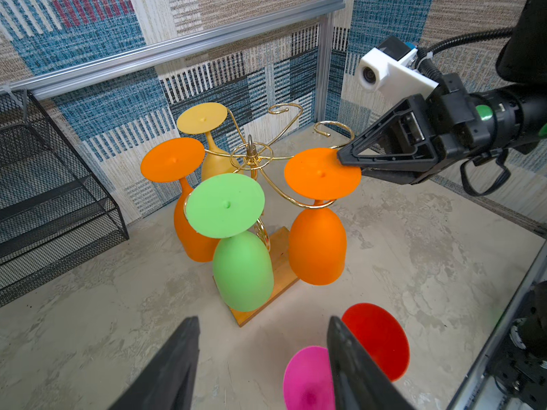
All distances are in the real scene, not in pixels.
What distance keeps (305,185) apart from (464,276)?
0.495m

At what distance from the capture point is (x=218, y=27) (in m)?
0.556

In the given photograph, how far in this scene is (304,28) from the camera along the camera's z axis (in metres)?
0.724

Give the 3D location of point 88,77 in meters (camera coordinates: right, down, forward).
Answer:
(-0.347, -0.224, 0.406)

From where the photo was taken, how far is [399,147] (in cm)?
24.2

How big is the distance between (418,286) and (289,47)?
2.354ft

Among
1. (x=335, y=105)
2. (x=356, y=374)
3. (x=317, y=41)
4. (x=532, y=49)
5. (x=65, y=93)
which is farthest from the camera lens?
(x=335, y=105)

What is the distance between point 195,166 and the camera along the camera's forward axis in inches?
10.16

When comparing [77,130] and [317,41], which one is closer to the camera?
[77,130]

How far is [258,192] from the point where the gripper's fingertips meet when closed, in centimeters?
14.4

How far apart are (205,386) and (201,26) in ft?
2.347

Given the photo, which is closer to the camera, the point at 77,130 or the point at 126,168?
the point at 77,130

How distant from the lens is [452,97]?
0.203 m

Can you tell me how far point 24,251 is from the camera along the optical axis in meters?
0.513

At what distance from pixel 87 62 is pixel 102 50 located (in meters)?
0.054

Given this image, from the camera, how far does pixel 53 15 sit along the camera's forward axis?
37.1 centimetres

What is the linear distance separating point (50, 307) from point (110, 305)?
147 mm

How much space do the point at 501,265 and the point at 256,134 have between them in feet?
2.379

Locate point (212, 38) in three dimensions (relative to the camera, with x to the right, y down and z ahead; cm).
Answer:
(-13.9, -35.2, 50.3)

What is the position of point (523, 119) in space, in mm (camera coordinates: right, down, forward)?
(220, -71, 214)

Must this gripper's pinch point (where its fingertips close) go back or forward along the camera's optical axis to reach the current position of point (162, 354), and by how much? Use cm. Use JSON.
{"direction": "back", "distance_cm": 2.7}

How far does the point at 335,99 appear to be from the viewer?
35.04 inches

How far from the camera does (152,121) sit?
1.903 ft

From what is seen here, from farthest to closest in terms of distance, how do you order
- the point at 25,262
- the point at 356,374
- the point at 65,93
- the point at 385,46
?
1. the point at 25,262
2. the point at 65,93
3. the point at 385,46
4. the point at 356,374

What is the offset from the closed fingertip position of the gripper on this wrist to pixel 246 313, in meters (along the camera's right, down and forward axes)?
(-0.050, 0.156, 0.371)

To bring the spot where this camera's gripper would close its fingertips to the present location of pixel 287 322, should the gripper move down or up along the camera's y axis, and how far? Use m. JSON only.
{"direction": "down", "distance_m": 0.174}

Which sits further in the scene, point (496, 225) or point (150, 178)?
point (496, 225)
